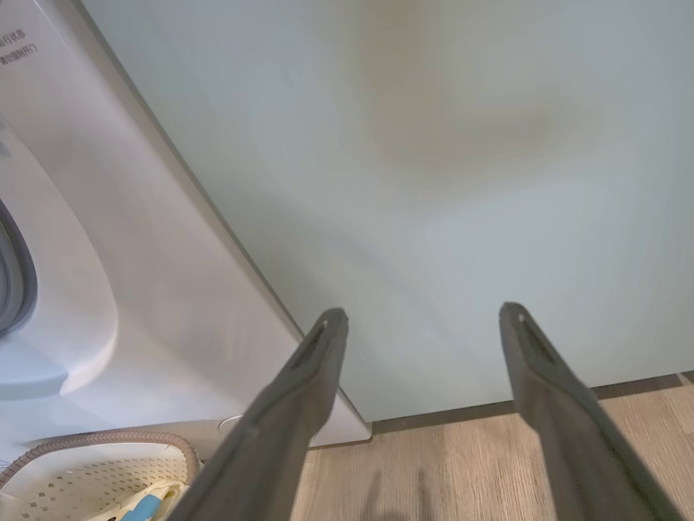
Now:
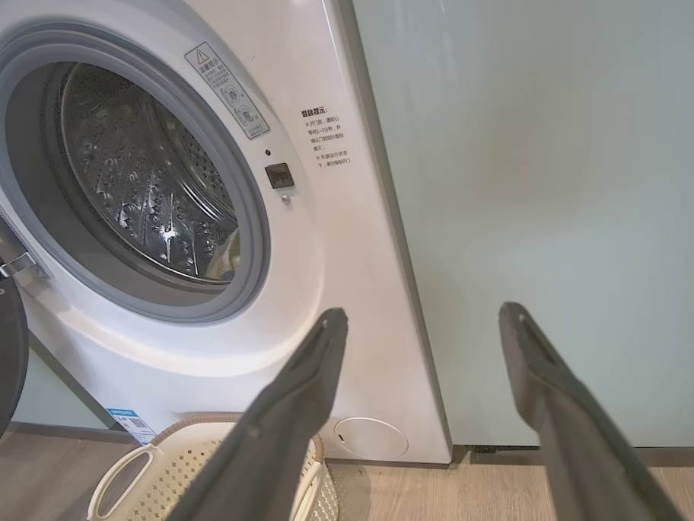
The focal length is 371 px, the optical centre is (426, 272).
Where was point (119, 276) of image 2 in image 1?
out of view
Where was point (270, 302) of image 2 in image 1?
[58, 299]
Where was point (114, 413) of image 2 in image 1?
out of view
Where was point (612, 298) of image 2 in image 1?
[529, 230]
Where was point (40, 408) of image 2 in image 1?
out of view
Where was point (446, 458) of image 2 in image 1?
[366, 435]
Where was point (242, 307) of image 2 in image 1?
[26, 310]
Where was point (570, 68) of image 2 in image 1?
out of view
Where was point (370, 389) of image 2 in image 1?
[242, 385]
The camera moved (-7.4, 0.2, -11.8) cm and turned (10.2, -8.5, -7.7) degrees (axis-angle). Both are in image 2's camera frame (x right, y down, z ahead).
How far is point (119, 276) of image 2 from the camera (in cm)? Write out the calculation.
Same point in image 1: out of view, so can't triangulate
Depth ≈ 49.1 cm
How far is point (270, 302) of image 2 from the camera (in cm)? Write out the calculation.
Same point in image 1: (58, 299)
Lens distortion: too large to triangulate
Depth ≈ 44.8 cm
